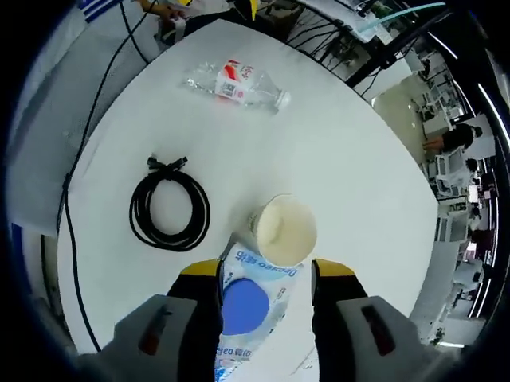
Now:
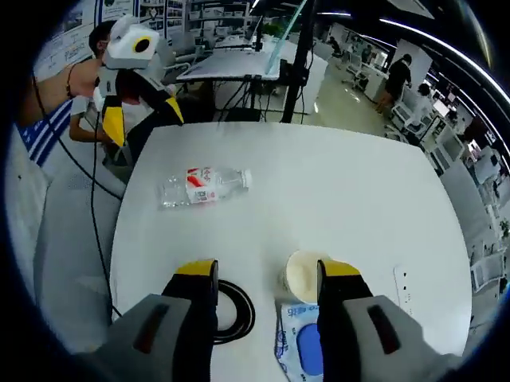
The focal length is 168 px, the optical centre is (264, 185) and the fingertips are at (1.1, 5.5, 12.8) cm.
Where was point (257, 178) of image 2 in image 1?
[290, 108]
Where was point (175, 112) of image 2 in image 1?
[251, 9]
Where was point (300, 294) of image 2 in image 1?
[262, 245]
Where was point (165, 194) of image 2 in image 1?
[194, 72]
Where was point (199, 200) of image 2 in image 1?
[223, 94]
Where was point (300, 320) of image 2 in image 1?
[244, 270]
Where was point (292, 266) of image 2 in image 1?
[270, 212]
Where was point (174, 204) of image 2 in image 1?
[197, 86]
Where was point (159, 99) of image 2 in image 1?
out of view
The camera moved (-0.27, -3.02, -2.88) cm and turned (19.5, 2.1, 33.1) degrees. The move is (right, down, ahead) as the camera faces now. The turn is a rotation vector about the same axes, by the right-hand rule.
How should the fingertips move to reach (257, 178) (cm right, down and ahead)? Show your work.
Match in image 1: (290, 108)
Lens distortion: too large to triangulate
Estimated depth ≈ 34.3 cm
Right of the camera ≈ -1.3 cm
Down from the camera ≈ -1.3 cm
From the fingertips = (right, down, depth) − fingertips = (-1.3, -1.3, 34.3) − (1.1, 5.5, 12.8) = (-2.4, -6.8, 21.5) cm
Is that point where the fingertips would close? no
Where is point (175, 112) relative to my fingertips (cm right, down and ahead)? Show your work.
Match in image 1: (251, 9)
Lens distortion: too large to triangulate
Estimated depth ≈ 20.4 cm
Right of the camera ≈ -12.9 cm
Down from the camera ≈ -10.6 cm
From the fingertips = (right, down, depth) − fingertips = (-12.9, -10.6, 20.4) − (1.1, 5.5, 12.8) = (-14.0, -16.1, 7.6) cm
Is that point where the fingertips would close? no
